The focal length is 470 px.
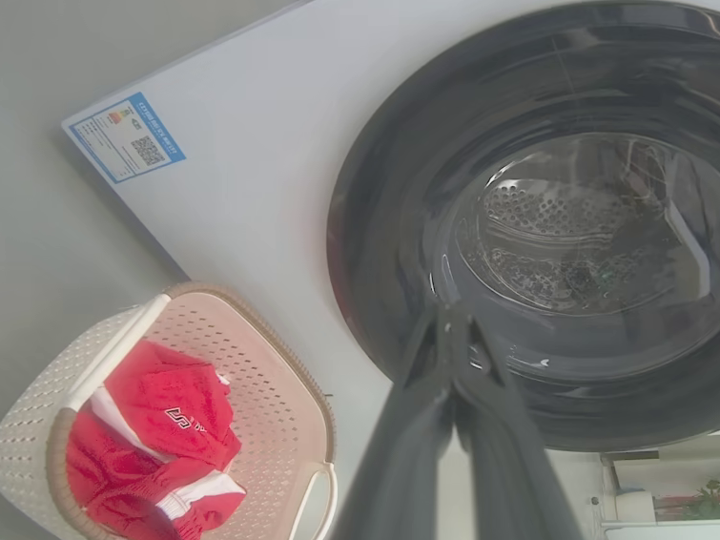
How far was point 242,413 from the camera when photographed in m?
0.632

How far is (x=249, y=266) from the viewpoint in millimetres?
571

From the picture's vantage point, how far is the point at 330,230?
44.9cm

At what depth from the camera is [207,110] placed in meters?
0.456

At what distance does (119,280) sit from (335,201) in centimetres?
29.8

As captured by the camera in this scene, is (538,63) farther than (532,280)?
No

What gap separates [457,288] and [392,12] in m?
0.268

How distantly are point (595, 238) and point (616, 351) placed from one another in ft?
0.454

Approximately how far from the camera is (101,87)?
2.014 feet

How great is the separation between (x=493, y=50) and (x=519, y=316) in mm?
291

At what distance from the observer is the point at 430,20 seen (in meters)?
0.338

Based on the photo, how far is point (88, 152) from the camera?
0.545 metres

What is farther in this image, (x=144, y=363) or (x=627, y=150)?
(x=144, y=363)

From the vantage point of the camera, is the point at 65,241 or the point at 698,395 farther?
the point at 65,241

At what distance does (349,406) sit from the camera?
2.302ft

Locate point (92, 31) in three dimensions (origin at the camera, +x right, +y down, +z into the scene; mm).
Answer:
(-313, -283, 619)

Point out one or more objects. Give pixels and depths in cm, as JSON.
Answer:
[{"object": "basket", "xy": [249, 365], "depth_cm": 58.4}]

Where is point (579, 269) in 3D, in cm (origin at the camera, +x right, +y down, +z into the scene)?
(22.6, -0.1, 45.2)
